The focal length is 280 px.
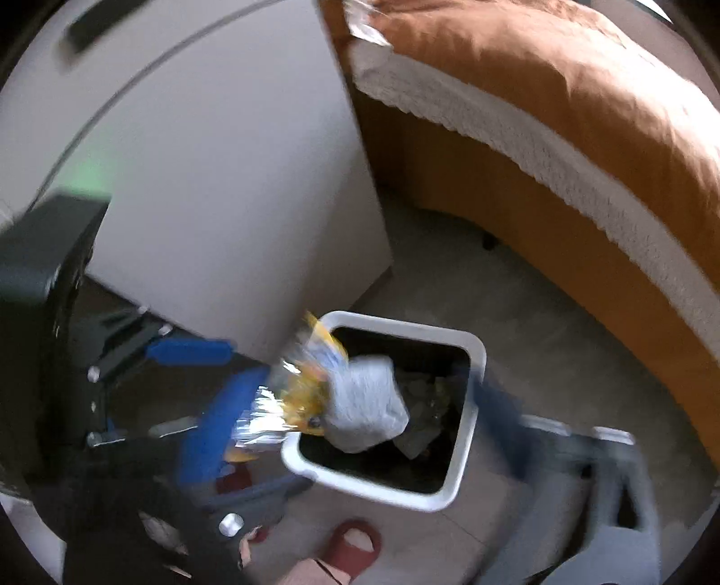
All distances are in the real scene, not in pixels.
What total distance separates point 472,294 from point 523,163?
1.243ft

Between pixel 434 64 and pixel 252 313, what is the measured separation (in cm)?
43.2

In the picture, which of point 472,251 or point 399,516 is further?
point 472,251

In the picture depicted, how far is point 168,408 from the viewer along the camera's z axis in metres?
0.638

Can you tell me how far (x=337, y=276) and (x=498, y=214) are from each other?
1.028 ft

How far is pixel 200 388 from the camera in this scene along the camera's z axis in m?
0.642

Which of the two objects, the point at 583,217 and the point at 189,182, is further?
the point at 583,217

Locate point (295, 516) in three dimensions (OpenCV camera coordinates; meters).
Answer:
(-0.147, 0.513, 0.481)

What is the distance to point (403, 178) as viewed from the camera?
566 millimetres

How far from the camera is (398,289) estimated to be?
0.667 meters

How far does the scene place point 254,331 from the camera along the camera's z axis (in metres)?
0.407

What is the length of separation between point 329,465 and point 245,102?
406 millimetres

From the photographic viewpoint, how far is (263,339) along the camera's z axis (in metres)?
0.434

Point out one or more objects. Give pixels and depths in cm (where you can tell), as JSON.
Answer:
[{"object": "bin", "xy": [473, 356], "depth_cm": 28.6}, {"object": "wrapper", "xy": [311, 392]}]

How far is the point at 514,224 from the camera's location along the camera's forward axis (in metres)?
0.423

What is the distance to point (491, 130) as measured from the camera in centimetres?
27.8

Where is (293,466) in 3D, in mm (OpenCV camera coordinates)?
(-78, 204, 280)

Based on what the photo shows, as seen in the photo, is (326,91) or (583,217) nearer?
(326,91)
